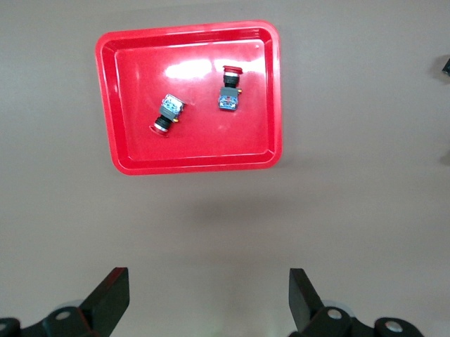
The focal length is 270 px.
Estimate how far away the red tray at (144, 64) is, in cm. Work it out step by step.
Real span: about 32.9 cm
Edges: (103, 104), (280, 93)
Span in the image = sqrt((280 - 103)^2 + (104 - 93)^2) = 177 px
Distance = focal length * real span / span in the image = 270 * 32.9 / 177 = 50.2 cm
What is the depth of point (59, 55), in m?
0.519
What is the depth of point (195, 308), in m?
0.639
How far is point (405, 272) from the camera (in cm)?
59.5
